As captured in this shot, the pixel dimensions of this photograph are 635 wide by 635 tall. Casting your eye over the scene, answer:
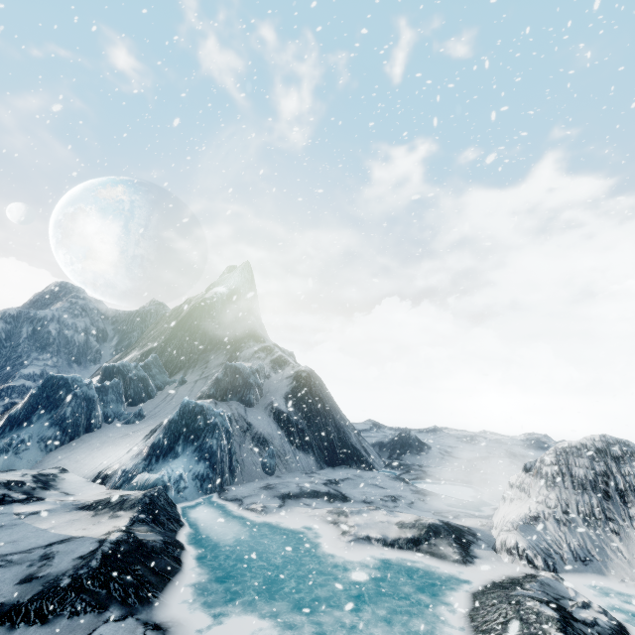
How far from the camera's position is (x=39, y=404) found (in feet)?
92.4

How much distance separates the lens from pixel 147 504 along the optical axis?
49.6 feet

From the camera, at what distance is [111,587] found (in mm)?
9070

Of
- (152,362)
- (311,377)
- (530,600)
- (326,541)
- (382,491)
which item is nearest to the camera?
(530,600)

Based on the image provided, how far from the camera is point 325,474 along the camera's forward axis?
27.3 metres

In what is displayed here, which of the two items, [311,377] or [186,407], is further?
[311,377]

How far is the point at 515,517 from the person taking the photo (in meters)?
15.5

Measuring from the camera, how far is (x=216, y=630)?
8.51m

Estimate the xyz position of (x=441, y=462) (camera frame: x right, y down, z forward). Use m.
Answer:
(15.26, 17.95, 39.22)

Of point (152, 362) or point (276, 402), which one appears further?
point (152, 362)

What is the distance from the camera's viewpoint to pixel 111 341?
7569 cm

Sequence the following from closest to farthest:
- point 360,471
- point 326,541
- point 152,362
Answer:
1. point 326,541
2. point 360,471
3. point 152,362

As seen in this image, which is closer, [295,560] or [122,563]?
[122,563]

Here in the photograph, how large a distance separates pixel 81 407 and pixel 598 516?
37247 millimetres

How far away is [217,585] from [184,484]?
35.2ft

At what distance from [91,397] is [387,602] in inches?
1221

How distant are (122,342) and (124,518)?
71530 mm

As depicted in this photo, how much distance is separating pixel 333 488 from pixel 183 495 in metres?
10.1

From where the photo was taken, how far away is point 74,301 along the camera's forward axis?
76750 mm

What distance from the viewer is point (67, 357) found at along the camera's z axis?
210 feet

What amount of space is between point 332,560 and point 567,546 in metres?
10.1

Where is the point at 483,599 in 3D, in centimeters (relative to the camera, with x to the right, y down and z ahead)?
(523, 888, 999)

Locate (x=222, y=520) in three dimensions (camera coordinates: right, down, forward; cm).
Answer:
(-511, 1093, 1711)
